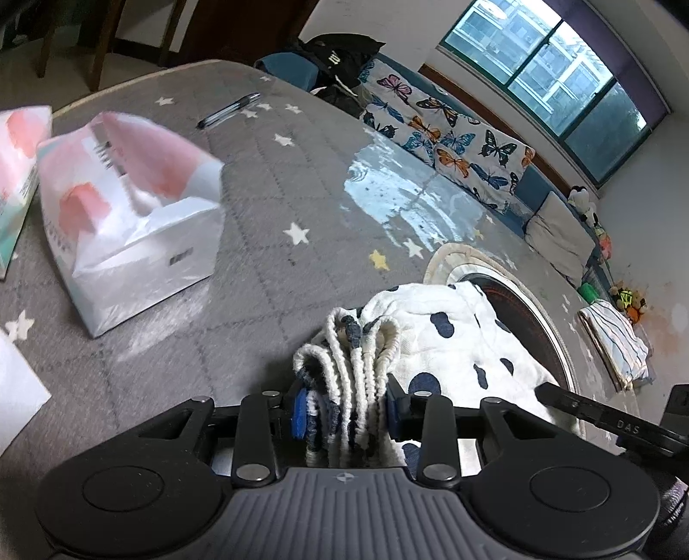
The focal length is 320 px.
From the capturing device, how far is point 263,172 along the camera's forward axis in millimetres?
273

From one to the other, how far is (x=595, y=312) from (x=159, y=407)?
79.6 cm

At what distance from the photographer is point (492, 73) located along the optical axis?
6.413 ft

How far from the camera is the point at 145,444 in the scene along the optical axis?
6.0 cm

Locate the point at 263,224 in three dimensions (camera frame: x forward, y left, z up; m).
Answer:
(0.233, 0.064, 0.059)

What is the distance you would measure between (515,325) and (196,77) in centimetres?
55.1

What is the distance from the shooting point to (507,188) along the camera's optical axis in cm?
171.4

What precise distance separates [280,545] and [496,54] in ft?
9.88

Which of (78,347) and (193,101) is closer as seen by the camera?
(78,347)

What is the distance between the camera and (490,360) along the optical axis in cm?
21.8

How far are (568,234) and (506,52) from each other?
1611 mm

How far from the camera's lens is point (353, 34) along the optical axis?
4.483 ft

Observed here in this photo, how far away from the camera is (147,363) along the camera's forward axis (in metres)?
0.14

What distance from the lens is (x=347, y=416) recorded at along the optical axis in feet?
0.40

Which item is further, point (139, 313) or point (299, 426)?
point (139, 313)

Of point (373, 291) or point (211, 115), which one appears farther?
point (211, 115)

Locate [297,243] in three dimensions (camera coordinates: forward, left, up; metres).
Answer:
(0.241, 0.038, 0.045)

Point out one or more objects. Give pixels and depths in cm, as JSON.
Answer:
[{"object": "white-and-pink plastic pack", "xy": [134, 224], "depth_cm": 10.8}, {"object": "round black cooktop", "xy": [523, 318], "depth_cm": 38.2}, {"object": "grey star-print tabletop", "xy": [267, 224], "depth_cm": 23.6}, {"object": "pen", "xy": [228, 110], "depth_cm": 30.6}, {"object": "folded striped cloth", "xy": [616, 344], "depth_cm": 48.9}]
